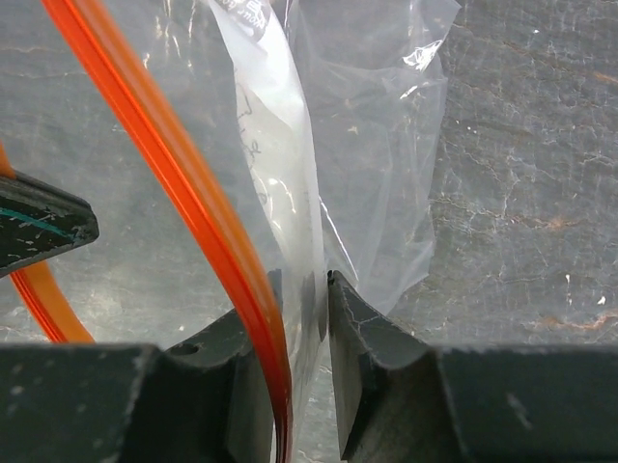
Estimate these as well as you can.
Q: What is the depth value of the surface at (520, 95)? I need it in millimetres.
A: 381 mm.
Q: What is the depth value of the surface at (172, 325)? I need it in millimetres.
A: 315 mm.
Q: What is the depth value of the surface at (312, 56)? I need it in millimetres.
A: 344 mm.
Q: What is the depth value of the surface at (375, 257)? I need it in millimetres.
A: 348 mm.
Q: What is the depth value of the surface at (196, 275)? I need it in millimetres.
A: 320 mm.
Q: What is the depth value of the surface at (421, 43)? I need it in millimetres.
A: 364 mm.
